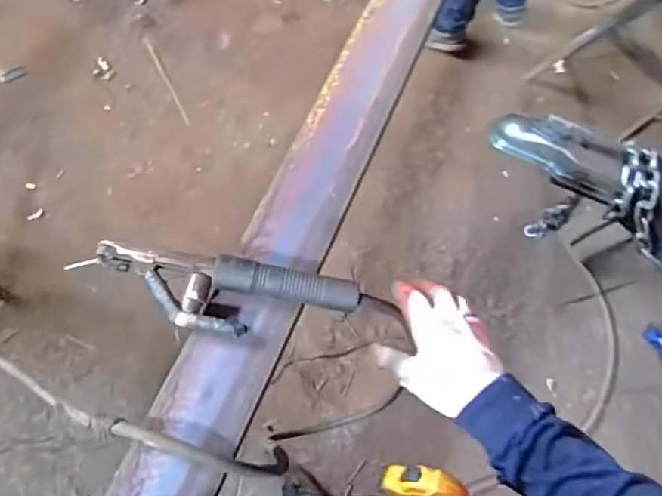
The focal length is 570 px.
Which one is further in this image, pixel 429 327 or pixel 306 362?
pixel 306 362

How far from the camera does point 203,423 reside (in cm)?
62.3

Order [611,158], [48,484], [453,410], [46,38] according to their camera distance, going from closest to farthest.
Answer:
[453,410]
[611,158]
[48,484]
[46,38]

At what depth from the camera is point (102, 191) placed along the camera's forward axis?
153.2cm

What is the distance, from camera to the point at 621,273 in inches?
63.01

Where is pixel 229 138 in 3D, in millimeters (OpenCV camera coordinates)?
(-305, -328, 1675)

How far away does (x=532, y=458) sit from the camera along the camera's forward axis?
1.541 ft

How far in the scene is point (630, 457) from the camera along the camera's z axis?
1468 millimetres

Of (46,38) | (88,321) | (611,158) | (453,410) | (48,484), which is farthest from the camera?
(46,38)

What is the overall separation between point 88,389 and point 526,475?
115.7 cm

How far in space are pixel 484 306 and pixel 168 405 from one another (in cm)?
109.6

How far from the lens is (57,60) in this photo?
5.505 feet

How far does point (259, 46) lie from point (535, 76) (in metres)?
0.88

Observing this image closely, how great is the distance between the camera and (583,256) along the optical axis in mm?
1608

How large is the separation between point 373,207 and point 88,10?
112.6 centimetres

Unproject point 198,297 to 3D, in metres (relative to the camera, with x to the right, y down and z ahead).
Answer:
(-0.152, 0.056, 0.648)

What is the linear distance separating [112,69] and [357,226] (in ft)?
3.00

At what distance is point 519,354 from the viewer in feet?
5.00

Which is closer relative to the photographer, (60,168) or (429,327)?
(429,327)

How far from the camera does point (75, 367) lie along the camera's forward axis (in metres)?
1.36

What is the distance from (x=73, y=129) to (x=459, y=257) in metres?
1.15

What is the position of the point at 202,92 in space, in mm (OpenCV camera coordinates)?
(-399, -481, 1711)

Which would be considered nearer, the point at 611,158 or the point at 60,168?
the point at 611,158
